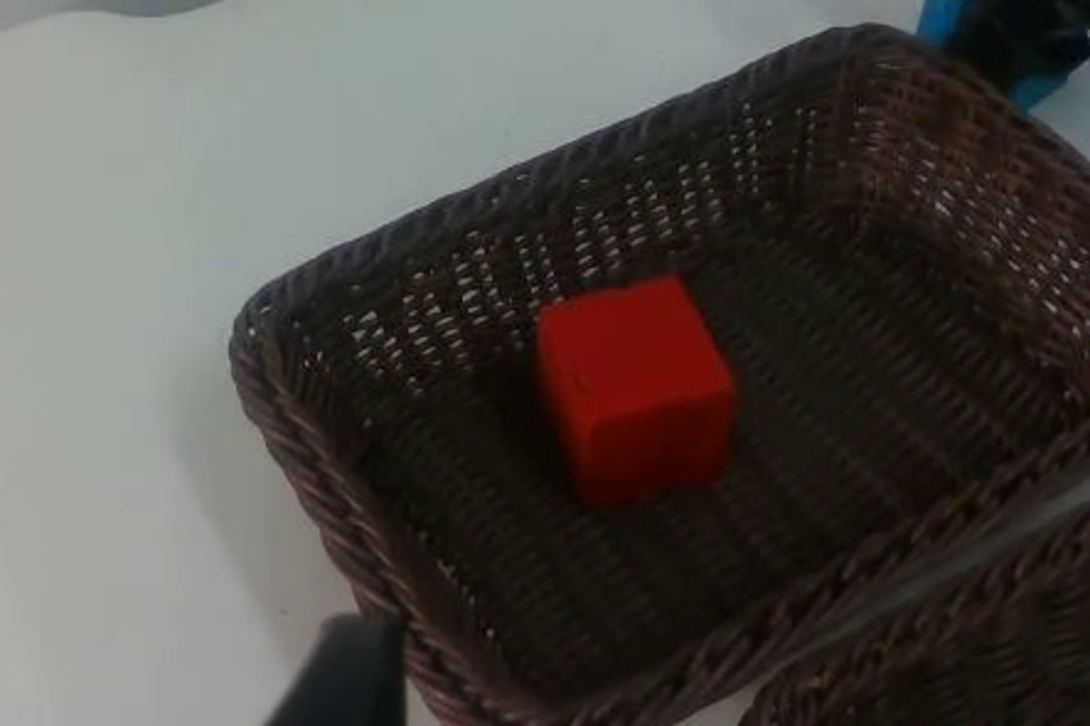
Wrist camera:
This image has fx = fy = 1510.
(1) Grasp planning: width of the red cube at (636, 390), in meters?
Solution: Around 0.058m
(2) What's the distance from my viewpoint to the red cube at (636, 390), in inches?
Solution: Around 18.5in
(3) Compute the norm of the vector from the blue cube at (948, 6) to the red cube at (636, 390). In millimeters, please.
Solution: Around 249mm
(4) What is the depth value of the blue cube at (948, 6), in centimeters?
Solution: Around 61.1cm
